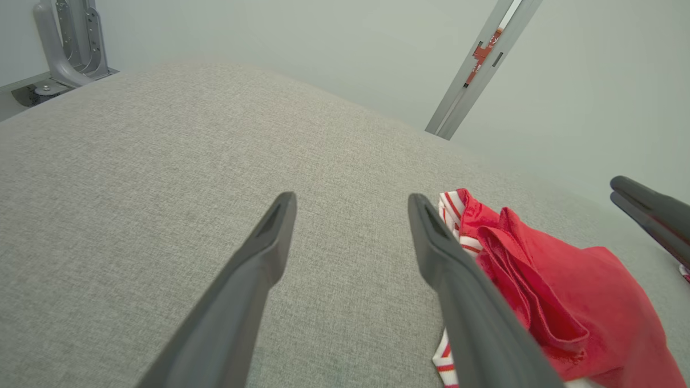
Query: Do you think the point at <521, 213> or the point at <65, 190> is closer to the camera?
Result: The point at <65, 190> is nearer the lens.
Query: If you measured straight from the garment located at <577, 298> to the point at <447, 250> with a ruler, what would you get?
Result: Best guess: 214 millimetres.
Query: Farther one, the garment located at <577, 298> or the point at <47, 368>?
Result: I think the garment located at <577, 298>.
